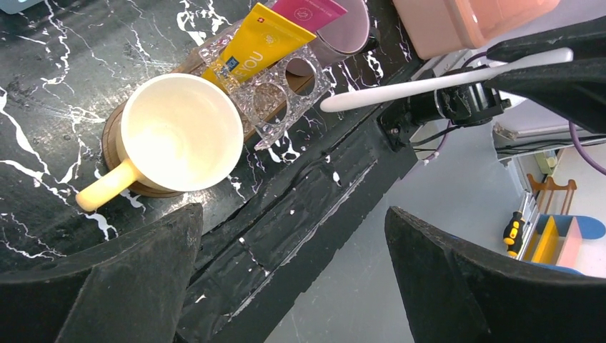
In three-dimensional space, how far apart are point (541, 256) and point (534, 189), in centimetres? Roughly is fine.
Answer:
87
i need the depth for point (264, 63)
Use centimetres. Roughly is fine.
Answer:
24
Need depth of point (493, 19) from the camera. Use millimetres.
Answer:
460
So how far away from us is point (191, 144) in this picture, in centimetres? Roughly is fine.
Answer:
23
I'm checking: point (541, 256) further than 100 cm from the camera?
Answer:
yes
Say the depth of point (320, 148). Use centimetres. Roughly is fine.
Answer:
45
